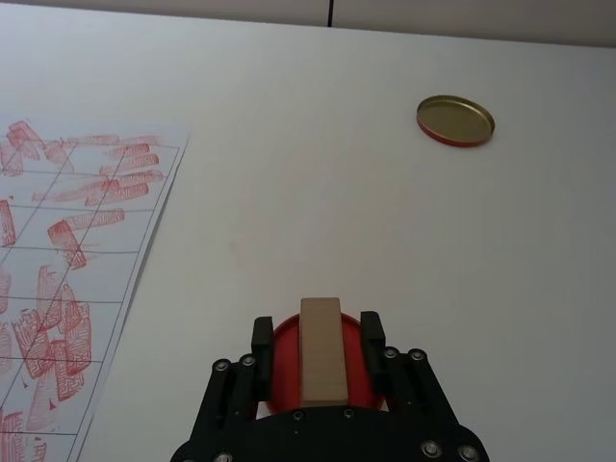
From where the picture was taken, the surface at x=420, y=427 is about 0.101m away.
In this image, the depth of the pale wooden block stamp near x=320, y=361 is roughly 0.139m.
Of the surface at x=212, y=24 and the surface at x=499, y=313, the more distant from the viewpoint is the surface at x=212, y=24.
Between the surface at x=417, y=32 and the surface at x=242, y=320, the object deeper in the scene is the surface at x=417, y=32.
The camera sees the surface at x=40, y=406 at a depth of 0.194m.
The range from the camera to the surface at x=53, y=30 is 0.386m.
